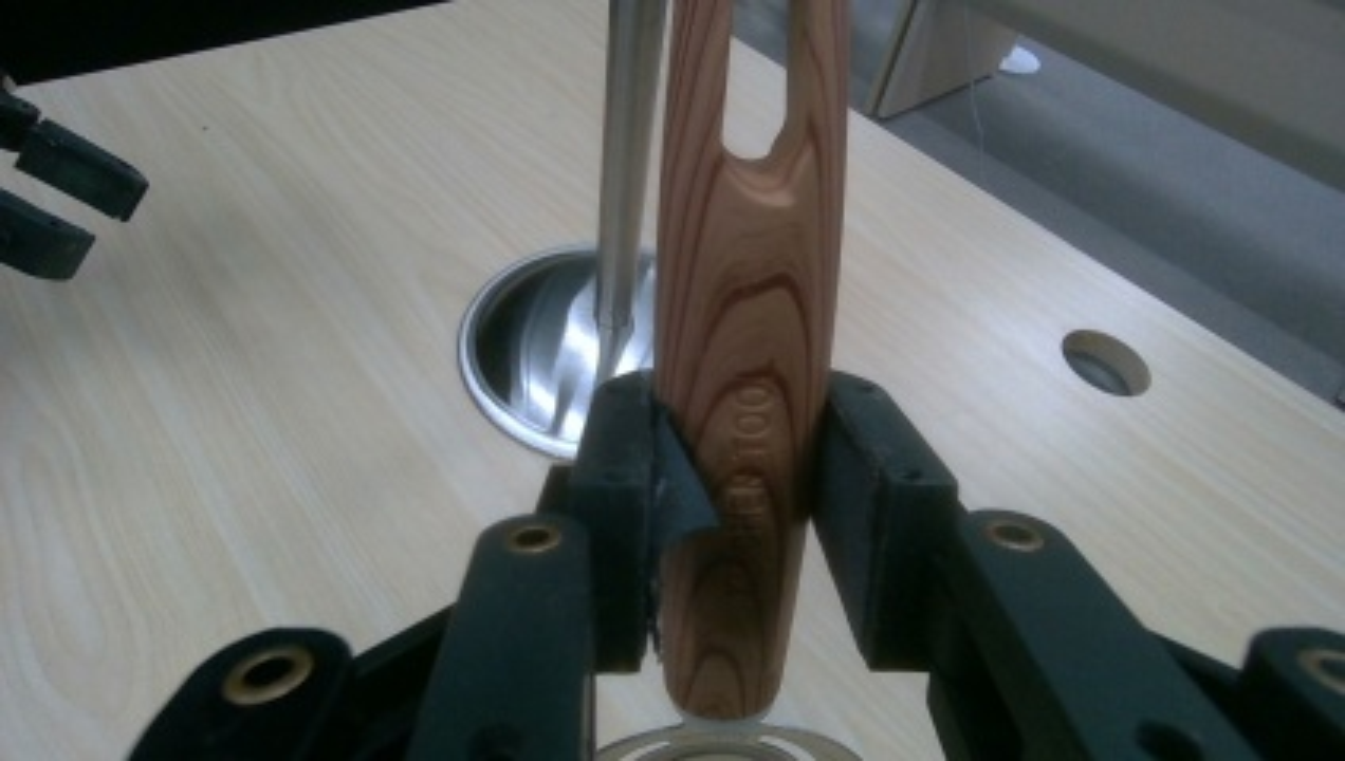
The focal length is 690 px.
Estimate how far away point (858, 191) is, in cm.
45.9
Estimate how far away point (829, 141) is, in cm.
8.2
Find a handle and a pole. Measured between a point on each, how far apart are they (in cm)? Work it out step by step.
Handle: at (756, 239), depth ≈ 8.3 cm
Pole: at (629, 144), depth ≈ 27.6 cm
Gap across the image ≈ 8.2 cm
Depth gap = 27.6 - 8.3 = 19.3 cm
Distance = √(gap across the image² + depth gap²) = √(8.2² + 19.3²) = 21.0 cm
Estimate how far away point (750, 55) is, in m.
0.553
